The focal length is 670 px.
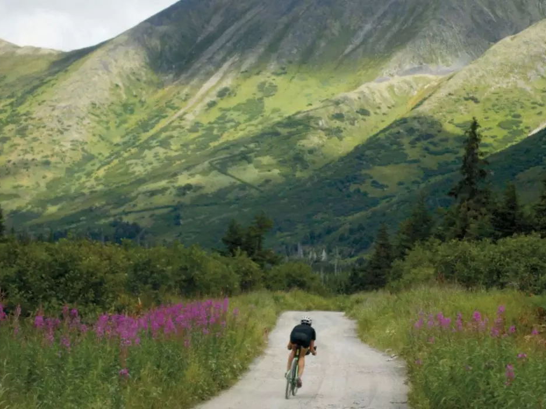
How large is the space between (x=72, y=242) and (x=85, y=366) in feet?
41.6

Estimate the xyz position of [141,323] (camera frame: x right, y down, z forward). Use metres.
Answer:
(-3.03, 2.74, 15.60)

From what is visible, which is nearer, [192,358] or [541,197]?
[192,358]

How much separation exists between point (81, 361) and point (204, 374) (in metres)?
3.44

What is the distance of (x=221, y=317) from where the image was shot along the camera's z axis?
63.2ft

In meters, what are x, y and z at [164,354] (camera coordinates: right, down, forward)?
(-2.19, 3.04, 13.72)

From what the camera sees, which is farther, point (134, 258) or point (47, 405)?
point (134, 258)

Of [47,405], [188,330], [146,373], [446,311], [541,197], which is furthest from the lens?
[541,197]

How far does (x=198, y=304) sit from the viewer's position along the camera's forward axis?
1938cm

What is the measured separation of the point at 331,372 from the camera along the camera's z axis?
1813 centimetres

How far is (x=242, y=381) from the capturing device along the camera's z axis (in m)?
16.2

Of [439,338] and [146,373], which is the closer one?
[146,373]

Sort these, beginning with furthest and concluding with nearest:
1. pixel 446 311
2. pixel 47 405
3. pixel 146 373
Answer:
pixel 446 311, pixel 146 373, pixel 47 405

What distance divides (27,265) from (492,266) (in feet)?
74.6

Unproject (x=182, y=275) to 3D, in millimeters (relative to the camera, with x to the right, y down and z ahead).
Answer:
(-6356, 5006, 47347)

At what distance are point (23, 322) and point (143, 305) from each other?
1003cm

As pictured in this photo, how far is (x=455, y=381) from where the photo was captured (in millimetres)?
12081

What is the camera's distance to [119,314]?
18.0 m

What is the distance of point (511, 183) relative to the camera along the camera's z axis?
63415 millimetres

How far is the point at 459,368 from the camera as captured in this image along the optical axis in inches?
481

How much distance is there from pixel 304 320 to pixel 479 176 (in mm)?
54573

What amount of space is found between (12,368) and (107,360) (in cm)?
182

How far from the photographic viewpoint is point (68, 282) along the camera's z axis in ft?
63.0
